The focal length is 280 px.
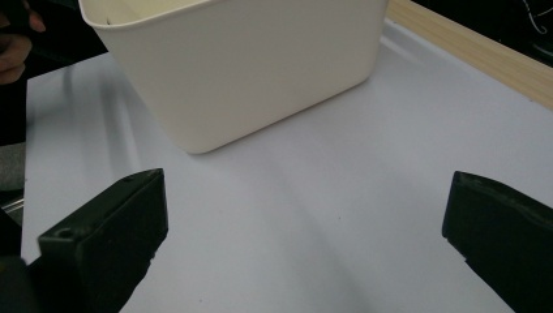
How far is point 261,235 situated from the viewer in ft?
0.780

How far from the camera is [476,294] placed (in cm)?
19.3

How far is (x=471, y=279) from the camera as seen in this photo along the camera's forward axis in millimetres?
199

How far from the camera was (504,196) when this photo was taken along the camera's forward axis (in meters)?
0.068

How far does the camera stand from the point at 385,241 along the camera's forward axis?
22.2 centimetres

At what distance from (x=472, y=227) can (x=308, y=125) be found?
0.776ft

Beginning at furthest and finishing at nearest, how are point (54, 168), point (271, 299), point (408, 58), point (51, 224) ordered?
1. point (408, 58)
2. point (54, 168)
3. point (51, 224)
4. point (271, 299)

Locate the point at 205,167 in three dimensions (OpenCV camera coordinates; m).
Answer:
(-0.072, 0.011, 0.288)

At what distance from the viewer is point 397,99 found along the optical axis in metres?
0.314

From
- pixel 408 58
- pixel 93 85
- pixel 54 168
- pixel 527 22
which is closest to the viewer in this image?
pixel 54 168

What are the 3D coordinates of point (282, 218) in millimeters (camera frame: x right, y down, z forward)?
(5, 54, 245)

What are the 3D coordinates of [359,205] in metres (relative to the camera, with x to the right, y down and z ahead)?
(0.072, 0.042, 0.244)

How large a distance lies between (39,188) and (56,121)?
0.335 feet

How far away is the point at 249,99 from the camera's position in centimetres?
26.2

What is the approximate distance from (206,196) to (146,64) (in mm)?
126

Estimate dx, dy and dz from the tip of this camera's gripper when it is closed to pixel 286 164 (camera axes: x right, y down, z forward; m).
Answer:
(0.001, 0.002, 0.166)

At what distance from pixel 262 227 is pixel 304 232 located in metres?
0.036

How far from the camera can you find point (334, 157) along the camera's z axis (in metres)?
0.278

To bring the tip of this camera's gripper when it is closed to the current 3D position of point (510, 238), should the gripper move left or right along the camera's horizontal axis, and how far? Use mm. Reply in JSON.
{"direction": "right", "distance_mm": 46}

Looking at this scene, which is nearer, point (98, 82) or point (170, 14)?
point (170, 14)

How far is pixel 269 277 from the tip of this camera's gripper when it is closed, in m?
0.136

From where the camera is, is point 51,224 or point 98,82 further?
point 98,82

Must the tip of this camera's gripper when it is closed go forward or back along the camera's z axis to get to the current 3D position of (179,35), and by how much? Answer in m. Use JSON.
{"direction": "forward", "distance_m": 0.076}

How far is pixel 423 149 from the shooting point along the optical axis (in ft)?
0.889

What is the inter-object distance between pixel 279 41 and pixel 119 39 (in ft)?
0.378

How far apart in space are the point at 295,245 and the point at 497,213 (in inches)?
6.89

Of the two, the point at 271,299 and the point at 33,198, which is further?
the point at 33,198
